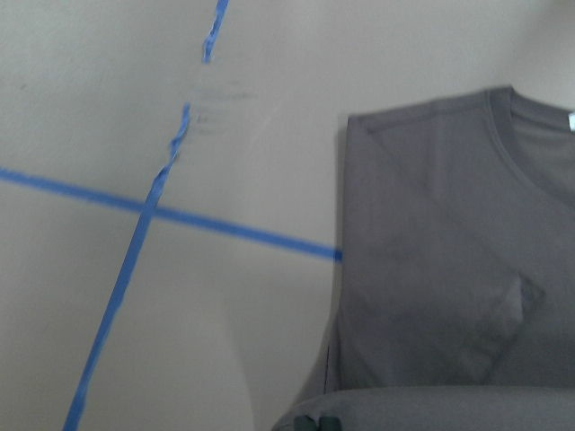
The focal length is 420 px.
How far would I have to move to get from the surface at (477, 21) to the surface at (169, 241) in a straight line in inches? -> 14.2 inches
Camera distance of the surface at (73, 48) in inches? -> 15.1 inches
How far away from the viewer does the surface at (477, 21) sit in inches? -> 16.1 inches
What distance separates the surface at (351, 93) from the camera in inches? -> 14.9 inches
